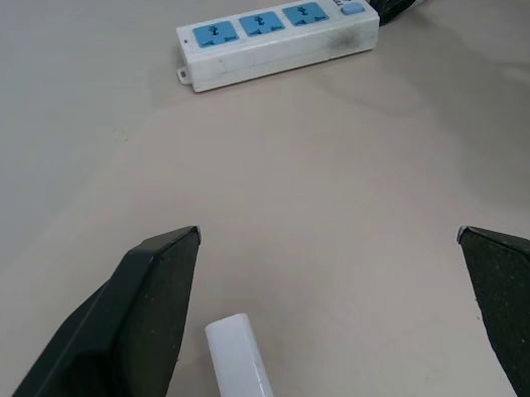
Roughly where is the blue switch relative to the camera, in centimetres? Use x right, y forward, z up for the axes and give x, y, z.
5.5, 35.1, 18.0
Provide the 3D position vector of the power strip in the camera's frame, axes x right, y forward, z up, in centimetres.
-4.3, 32.5, 13.3
